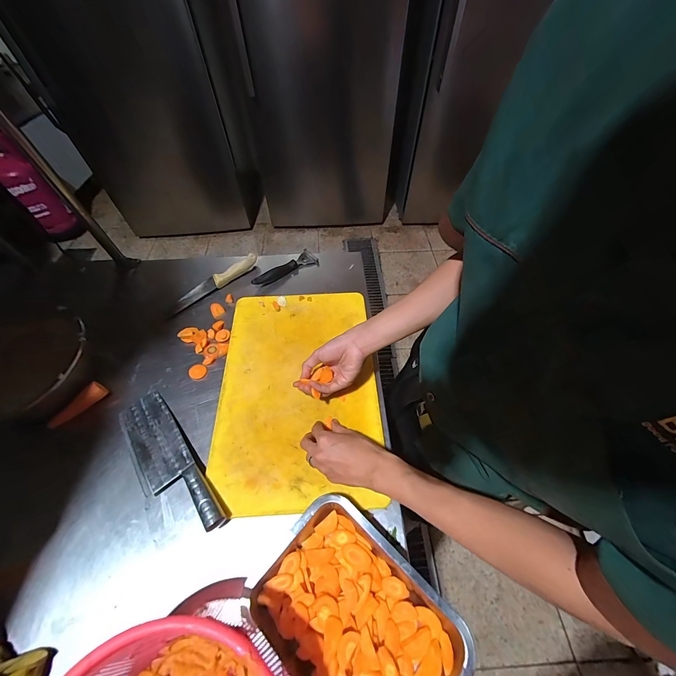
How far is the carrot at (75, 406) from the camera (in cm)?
52.3
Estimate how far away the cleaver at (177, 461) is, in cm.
47.4
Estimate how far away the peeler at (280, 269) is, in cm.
73.4
